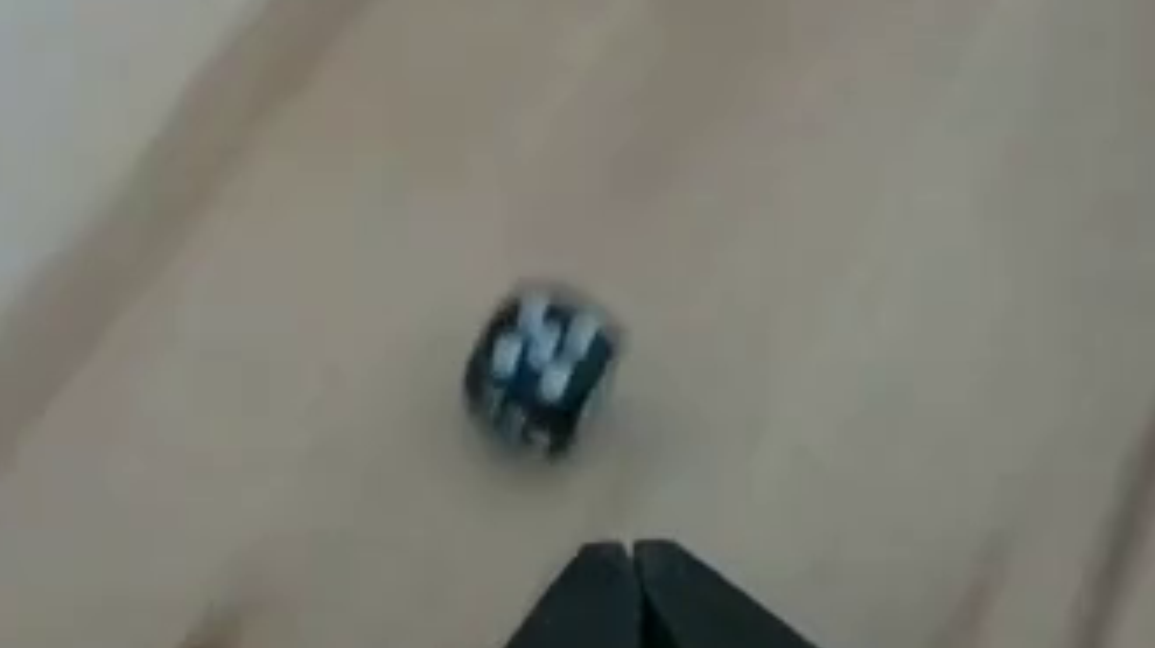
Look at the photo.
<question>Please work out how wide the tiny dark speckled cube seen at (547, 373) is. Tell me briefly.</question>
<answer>Around 0.015 metres across.</answer>
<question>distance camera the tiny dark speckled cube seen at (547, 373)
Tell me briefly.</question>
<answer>Estimated at 0.125 metres.</answer>
